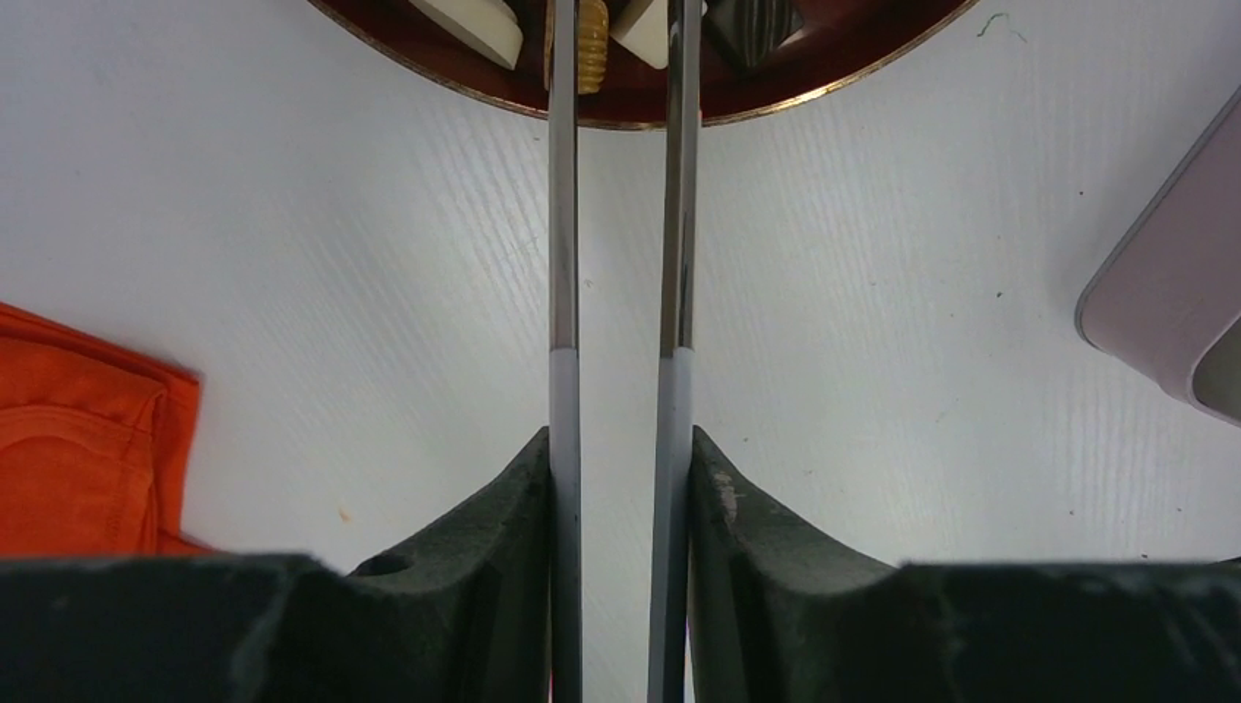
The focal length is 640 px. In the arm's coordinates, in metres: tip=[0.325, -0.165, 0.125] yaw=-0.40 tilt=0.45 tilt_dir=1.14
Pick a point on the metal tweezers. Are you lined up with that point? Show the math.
Metal tweezers: at (673, 425)
Where the gripper would land: (620, 281)
Offset right in the image ≈ 0.009 m
Offset up in the image ≈ 0.021 m (measured in the arm's xy plane; from this camera angle, the point appears below the landing spot)
Image right, in the arm's axes = (cos(yaw), sin(yaw)) = (cos(-0.40), sin(-0.40)) = (0.921, -0.389)
Image up, in the arm's axes = (-sin(yaw), cos(yaw)) = (0.389, 0.921)
Move = offset right * image right + offset up * image up = 0.009 * (0.921, -0.389) + 0.021 * (0.389, 0.921) = (0.016, 0.016) m
Target = tip + move = (0.325, -0.165) + (0.016, 0.016) = (0.341, -0.149) m
Distance to move = sqrt(0.016^2 + 0.016^2) = 0.023 m
Lined up (within 0.02 m)? 0.023 >= 0.02, so no
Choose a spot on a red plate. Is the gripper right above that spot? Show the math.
Red plate: at (859, 32)
Where the gripper would land: (620, 281)
Offset right in the image ≈ 0.080 m
Offset up in the image ≈ 0.088 m
Image right, in the arm's axes = (cos(yaw), sin(yaw)) = (cos(-0.40), sin(-0.40)) = (0.921, -0.389)
Image up, in the arm's axes = (-sin(yaw), cos(yaw)) = (0.389, 0.921)
Move = offset right * image right + offset up * image up = 0.080 * (0.921, -0.389) + 0.088 * (0.389, 0.921) = (0.108, 0.050) m
Target = tip + move = (0.325, -0.165) + (0.108, 0.050) = (0.433, -0.115) m
Distance to move = sqrt(0.108^2 + 0.050^2) = 0.119 m
Lined up (within 0.02 m)? 0.119 >= 0.02, so no
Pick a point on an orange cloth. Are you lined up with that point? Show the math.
Orange cloth: at (97, 403)
Where the gripper would land: (620, 281)
Offset right in the image ≈ -0.202 m
Offset up in the image ≈ -0.036 m
Image right, in the arm's axes = (cos(yaw), sin(yaw)) = (cos(-0.40), sin(-0.40)) = (0.921, -0.389)
Image up, in the arm's axes = (-sin(yaw), cos(yaw)) = (0.389, 0.921)
Move = offset right * image right + offset up * image up = -0.202 * (0.921, -0.389) + (-0.036) * (0.389, 0.921) = (-0.200, 0.045) m
Target = tip + move = (0.325, -0.165) + (-0.200, 0.045) = (0.125, -0.120) m
Distance to move = sqrt((-0.200)^2 + 0.045^2) = 0.205 m
Lined up (within 0.02 m)? 0.205 >= 0.02, so no
